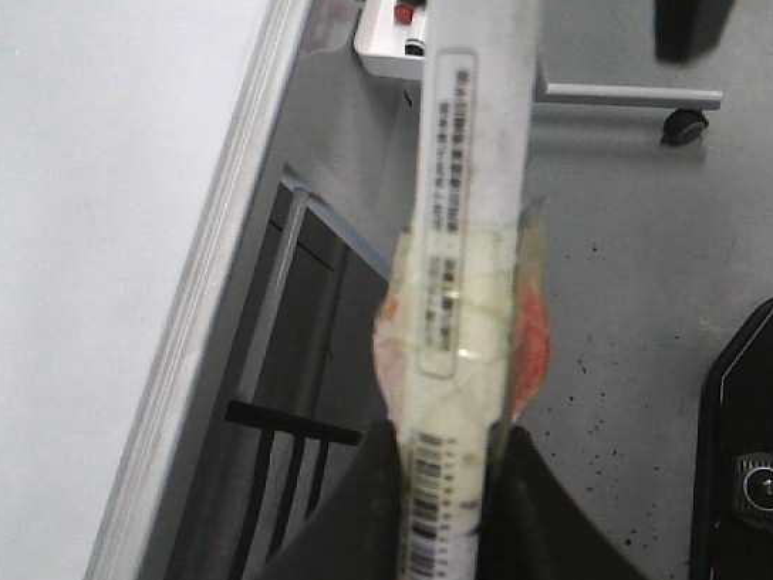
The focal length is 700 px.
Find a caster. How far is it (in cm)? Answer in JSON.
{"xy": [685, 124], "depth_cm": 112.7}
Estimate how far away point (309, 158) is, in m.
0.431
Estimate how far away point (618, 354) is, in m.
1.065
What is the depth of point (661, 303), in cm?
107.7
